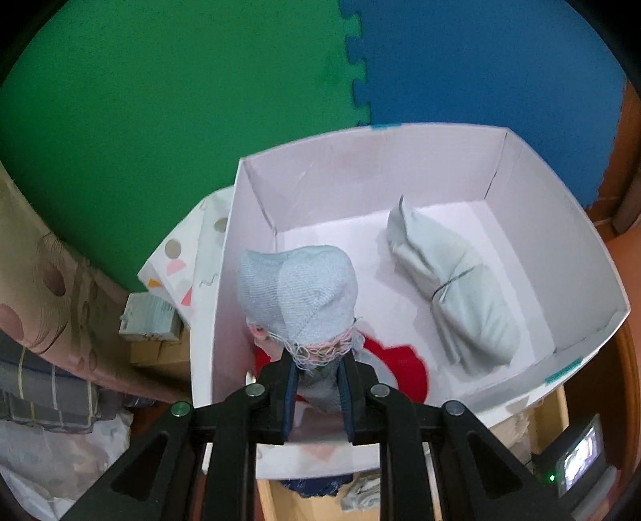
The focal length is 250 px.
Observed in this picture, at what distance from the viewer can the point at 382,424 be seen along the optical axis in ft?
0.22

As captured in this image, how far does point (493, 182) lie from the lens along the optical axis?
0.23 metres

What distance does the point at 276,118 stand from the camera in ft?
0.99

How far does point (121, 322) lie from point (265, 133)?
0.57 meters

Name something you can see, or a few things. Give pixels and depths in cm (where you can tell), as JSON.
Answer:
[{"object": "small screen", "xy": [581, 465]}, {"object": "white box", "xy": [361, 176], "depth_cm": 22.7}]

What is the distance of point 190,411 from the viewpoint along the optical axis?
6.5 cm

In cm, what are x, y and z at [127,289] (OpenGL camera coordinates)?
(-52.4, -3.8, -53.2)

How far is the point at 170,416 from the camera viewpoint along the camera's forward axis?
0.06 meters

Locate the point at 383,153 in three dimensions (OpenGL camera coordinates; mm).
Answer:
(62, 115, -205)

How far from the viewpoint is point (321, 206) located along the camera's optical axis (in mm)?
256

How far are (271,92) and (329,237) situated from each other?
8.83 inches

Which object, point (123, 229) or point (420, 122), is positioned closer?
point (420, 122)

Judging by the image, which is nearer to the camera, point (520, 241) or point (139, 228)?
point (520, 241)

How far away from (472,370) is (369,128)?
0.23 meters

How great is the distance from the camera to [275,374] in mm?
89

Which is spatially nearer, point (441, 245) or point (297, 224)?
point (441, 245)

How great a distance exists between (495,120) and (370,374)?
496mm

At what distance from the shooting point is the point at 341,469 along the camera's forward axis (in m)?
0.16
